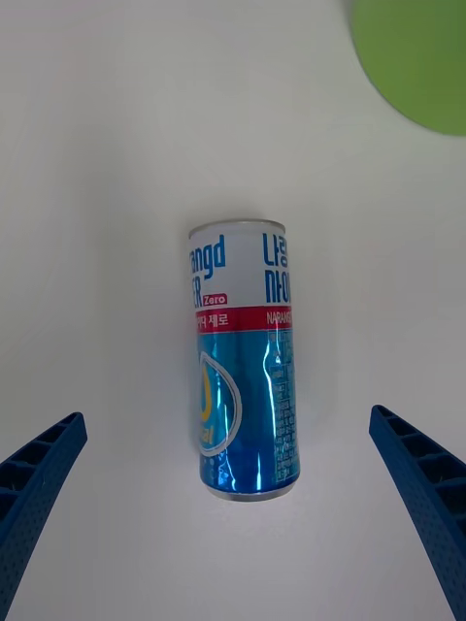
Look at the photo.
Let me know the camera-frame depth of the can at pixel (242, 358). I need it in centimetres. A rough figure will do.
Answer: Maybe 18 centimetres.
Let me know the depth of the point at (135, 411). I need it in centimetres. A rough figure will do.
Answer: Maybe 22 centimetres.
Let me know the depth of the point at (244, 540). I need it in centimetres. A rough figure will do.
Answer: Maybe 21 centimetres.
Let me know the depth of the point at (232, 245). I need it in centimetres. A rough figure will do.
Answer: Maybe 18 centimetres.
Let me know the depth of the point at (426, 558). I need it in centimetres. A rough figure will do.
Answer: Maybe 22 centimetres.
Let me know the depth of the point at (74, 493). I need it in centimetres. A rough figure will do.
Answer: Maybe 21 centimetres.
